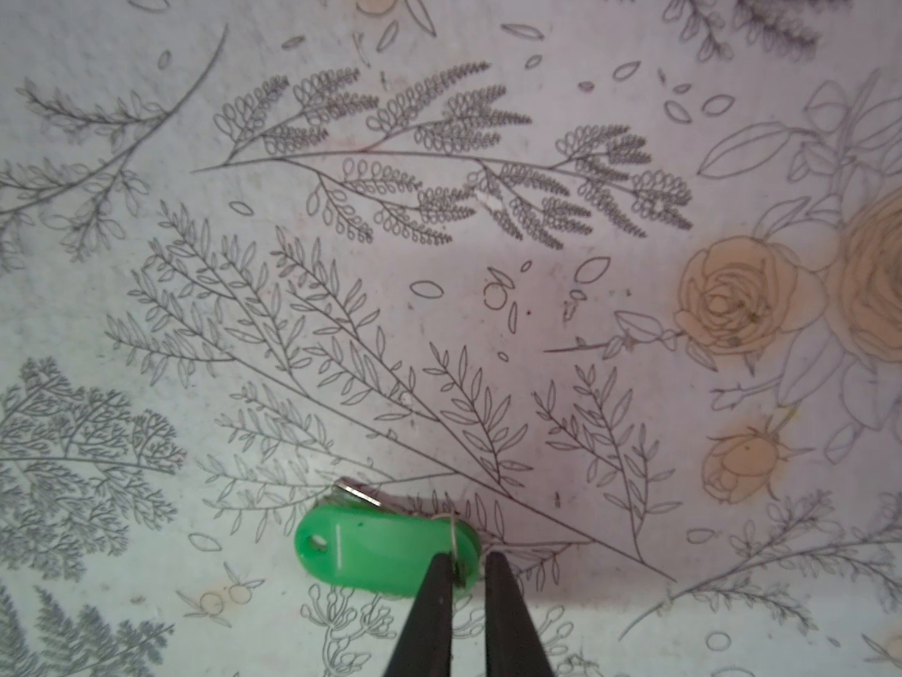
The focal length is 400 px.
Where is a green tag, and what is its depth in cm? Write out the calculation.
Position in the image: (365, 548)
Opposite edges: (381, 593), (392, 513)
Apparent size = sqrt((392 - 381)^2 + (593 - 513)^2) = 81 px
Physical size ≈ 2.1 cm
Depth = focal length * physical size / apparent size = 400 * 2.1 / 81 = 10.4 cm
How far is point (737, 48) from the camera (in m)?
0.087
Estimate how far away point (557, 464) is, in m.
0.103
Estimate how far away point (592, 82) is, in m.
0.089
